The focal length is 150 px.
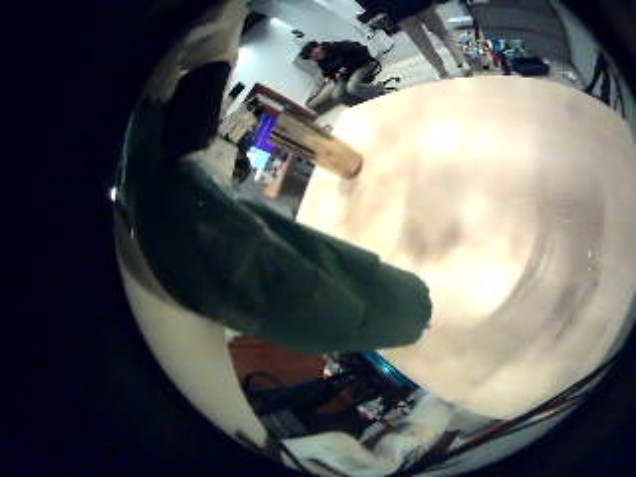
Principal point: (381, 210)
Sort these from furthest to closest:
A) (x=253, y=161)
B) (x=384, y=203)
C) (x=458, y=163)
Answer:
1. (x=253, y=161)
2. (x=384, y=203)
3. (x=458, y=163)

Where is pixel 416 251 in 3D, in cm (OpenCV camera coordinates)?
(5.7, 7.1, 24.8)

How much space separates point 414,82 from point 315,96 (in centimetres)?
281.5

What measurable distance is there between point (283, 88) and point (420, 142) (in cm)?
464.2

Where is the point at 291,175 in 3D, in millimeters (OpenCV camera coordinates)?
(-1780, -663, 2578)

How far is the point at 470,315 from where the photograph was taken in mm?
165

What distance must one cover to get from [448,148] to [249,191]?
10.257 feet

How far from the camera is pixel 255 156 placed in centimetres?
163.2

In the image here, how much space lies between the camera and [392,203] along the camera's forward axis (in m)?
0.308

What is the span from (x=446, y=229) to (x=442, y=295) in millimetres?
103

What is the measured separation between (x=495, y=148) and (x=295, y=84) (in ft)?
16.137

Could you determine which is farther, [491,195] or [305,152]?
[305,152]

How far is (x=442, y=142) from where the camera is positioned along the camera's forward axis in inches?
10.80

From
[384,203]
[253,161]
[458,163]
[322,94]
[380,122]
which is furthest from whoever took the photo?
[322,94]

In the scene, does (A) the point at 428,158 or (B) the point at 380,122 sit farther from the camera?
(B) the point at 380,122

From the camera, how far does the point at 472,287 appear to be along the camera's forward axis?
17.8 cm

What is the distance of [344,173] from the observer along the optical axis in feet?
1.376

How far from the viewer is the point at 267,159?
1778mm

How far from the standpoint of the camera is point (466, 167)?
232 mm

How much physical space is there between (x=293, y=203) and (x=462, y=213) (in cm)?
320.1

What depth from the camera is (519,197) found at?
16.9 centimetres

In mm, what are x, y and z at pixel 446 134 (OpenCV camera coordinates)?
(130, -156, 273)

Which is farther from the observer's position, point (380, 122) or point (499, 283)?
point (380, 122)
